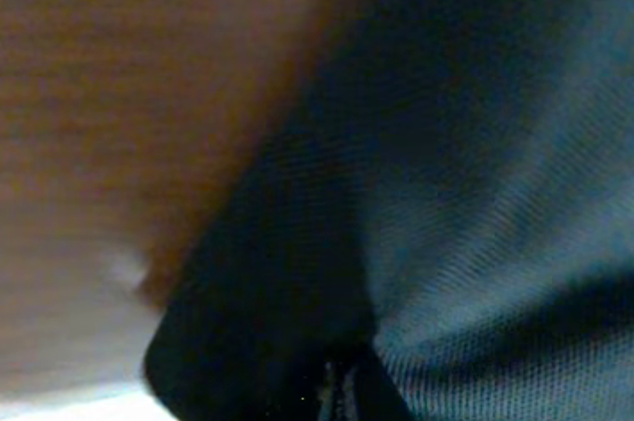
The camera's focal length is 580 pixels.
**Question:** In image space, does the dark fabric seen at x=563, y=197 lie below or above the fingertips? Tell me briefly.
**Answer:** In the picture, the dark fabric seen at x=563, y=197 is above the fingertips.

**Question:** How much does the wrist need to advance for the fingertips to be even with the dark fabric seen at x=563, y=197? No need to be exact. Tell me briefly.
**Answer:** Around 1cm to go.

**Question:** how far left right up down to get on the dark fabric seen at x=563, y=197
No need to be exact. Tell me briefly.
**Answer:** About 4cm right and 3cm up.

